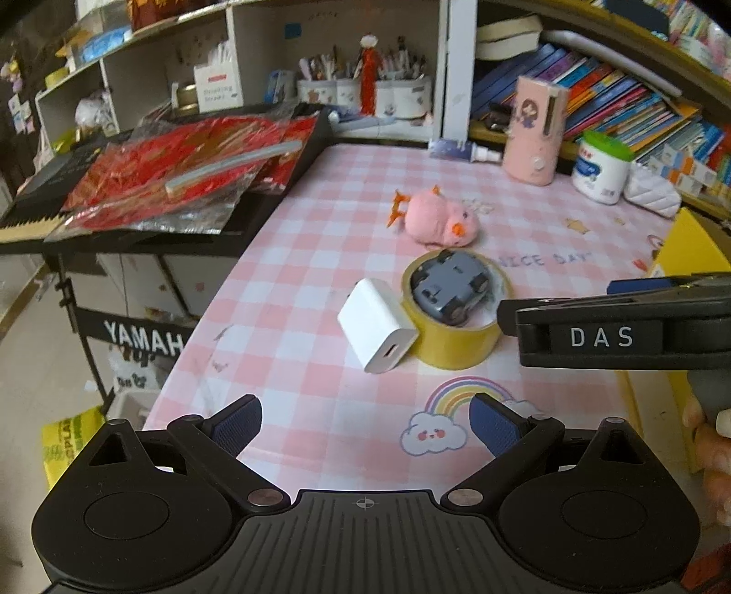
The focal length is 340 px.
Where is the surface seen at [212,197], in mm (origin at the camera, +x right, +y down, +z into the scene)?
(-162, -123, 317)

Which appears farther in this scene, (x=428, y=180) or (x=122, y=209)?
(x=428, y=180)

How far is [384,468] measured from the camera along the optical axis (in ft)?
0.64

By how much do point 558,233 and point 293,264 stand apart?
315mm

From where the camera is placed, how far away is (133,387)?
96.4 cm

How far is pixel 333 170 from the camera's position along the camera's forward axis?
1.539 ft

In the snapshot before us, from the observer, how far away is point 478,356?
23.6 cm

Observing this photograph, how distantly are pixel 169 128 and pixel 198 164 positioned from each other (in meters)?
0.22

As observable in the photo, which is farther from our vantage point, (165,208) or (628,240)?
(628,240)

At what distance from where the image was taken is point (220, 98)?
57.7 cm

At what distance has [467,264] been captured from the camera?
9.74 inches

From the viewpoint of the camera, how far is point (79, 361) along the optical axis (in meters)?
1.12

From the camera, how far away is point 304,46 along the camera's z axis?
636 millimetres

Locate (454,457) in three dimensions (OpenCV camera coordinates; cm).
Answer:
(5.5, 8.9, 19.8)

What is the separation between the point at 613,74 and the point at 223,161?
69.3cm

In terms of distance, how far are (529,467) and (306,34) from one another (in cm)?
91.9

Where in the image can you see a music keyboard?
[41,214]
